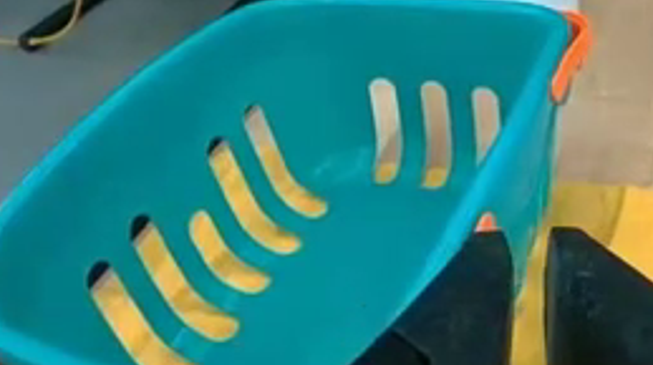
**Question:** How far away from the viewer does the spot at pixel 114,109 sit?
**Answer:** 12.6 inches

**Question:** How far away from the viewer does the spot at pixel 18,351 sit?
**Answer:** 9.5 inches

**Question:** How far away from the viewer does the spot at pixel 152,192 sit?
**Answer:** 13.4 inches

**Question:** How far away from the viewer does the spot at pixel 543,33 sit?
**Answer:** 12.7 inches

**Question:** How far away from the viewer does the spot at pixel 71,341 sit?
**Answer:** 11.8 inches

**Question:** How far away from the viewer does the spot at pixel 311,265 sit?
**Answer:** 14.7 inches

